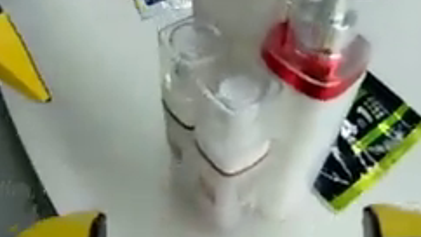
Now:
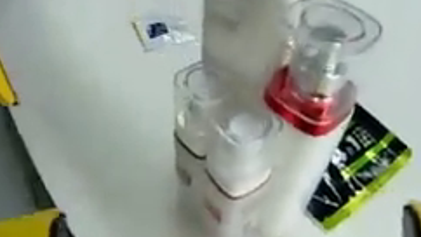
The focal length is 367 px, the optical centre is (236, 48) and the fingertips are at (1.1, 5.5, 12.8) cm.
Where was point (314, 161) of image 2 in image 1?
[320, 131]
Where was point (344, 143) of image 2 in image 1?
[354, 114]
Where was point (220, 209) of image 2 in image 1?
[214, 188]
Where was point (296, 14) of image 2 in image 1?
out of view
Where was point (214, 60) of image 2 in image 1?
[205, 14]
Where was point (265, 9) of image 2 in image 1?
out of view
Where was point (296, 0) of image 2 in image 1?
out of view
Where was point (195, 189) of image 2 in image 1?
[187, 164]
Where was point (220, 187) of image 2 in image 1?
[212, 162]
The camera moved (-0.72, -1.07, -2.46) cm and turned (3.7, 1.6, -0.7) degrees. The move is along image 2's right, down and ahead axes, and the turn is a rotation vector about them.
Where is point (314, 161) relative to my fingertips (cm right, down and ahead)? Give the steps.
Same point in image 1: (320, 131)
Lens distortion: small
With the camera's turn undone = (320, 131) rotated by (-3.7, -1.6, 0.7) degrees = (309, 157)
Shift in x = 309 − 314 = -5 px, too small to triangulate
Depth ≈ 17.4 cm
Right of the camera ≈ 3.9 cm
Down from the camera ≈ 5.6 cm
From the fingertips = (right, down, depth) − fingertips = (3.9, 5.6, 17.4) − (1.1, 5.5, 12.8) = (2.8, 0.1, 4.6) cm
Is that point where the fingertips would close? no
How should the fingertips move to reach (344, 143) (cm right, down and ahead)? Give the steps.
Same point in image 1: (354, 114)
Lens distortion: small
With the camera's turn undone = (354, 114) rotated by (-3.7, -1.6, 0.7) degrees = (343, 140)
Shift in y = 140 − 143 = -3 px, too small to triangulate
Depth ≈ 29.5 cm
Right of the camera ≈ 9.2 cm
Down from the camera ≈ 8.1 cm
From the fingertips = (right, down, depth) − fingertips = (9.2, 8.1, 29.5) − (1.1, 5.5, 12.8) = (8.1, 2.6, 16.7) cm
Is that point where the fingertips would close? no
